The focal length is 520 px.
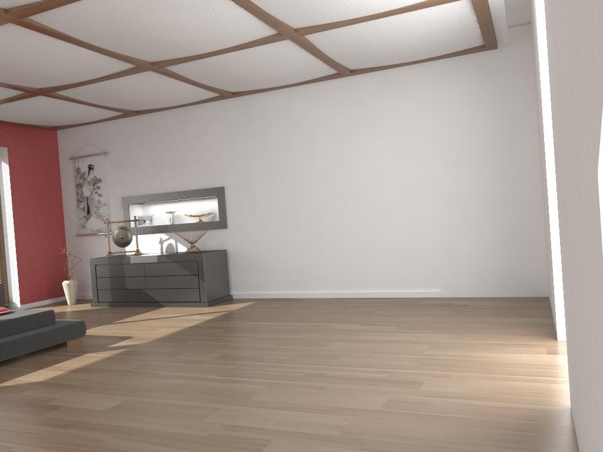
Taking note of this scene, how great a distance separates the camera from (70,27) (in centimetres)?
363

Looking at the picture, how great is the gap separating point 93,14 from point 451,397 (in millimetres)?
3172

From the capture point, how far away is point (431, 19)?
3.97m

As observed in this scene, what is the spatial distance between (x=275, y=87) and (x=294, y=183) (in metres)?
1.08

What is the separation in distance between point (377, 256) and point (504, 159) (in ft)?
5.29

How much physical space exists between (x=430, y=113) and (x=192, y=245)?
3065mm

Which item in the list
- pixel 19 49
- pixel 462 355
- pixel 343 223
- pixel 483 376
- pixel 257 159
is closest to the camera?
pixel 483 376

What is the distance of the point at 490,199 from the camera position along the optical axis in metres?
5.14

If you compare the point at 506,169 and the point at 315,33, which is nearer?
the point at 315,33

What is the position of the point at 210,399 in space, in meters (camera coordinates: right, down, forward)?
(-0.48, 0.92, 2.75)

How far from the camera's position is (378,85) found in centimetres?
554

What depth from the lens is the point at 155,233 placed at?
6.81 m

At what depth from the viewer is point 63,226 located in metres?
7.44

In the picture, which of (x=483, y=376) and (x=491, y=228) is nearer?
(x=483, y=376)

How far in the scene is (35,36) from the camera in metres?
3.76

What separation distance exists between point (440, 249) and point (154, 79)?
331cm

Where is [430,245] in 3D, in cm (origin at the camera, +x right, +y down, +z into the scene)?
(133, 20, 540)

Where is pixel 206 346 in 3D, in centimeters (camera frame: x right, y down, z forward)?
(-72, 92, 397)

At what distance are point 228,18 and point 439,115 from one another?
8.37 feet

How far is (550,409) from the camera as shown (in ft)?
7.56

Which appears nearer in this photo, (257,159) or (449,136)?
(449,136)

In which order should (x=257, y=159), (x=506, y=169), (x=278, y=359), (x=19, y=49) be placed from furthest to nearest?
(x=257, y=159)
(x=506, y=169)
(x=19, y=49)
(x=278, y=359)

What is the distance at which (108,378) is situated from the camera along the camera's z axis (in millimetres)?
3292
